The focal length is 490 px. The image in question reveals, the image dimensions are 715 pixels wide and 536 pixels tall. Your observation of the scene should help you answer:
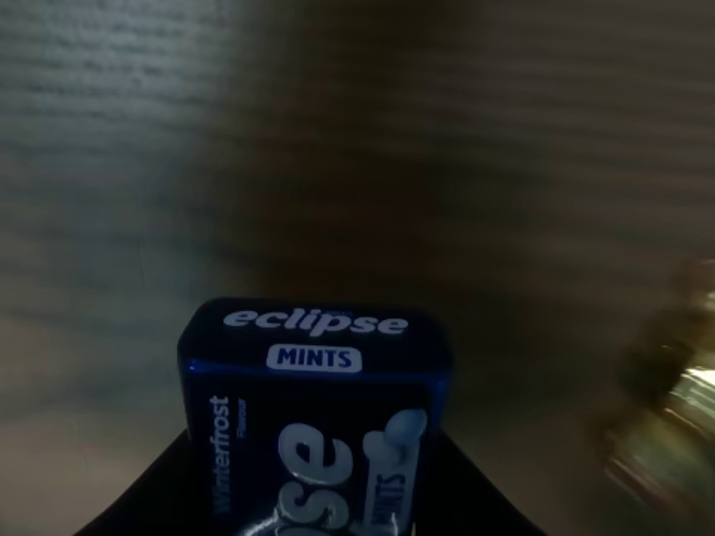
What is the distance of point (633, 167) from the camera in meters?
0.101

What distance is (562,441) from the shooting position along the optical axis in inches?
4.96

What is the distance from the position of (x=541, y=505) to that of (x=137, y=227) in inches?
4.90

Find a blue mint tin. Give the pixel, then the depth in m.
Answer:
(316, 402), 0.062 m

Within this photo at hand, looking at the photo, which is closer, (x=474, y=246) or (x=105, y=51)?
(x=105, y=51)

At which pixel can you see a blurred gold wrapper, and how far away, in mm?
(693, 389), 116 mm

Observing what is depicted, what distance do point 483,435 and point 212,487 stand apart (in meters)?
0.078

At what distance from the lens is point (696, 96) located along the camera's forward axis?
9.7cm

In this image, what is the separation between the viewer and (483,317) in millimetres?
111

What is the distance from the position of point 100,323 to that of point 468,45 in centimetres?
9.4

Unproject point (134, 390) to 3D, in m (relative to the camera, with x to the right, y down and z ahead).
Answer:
(-0.052, 0.029, 0.110)

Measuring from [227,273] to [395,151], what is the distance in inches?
1.68

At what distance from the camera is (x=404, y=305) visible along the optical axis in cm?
10.7

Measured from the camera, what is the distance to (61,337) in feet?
0.340

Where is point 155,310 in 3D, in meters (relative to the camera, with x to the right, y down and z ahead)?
(-0.044, 0.009, 0.103)

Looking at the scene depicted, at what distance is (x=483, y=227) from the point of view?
103 mm

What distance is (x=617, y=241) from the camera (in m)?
0.107

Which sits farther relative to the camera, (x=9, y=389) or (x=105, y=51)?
(x=9, y=389)

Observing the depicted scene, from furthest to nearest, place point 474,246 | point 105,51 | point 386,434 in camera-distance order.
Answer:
point 474,246, point 105,51, point 386,434
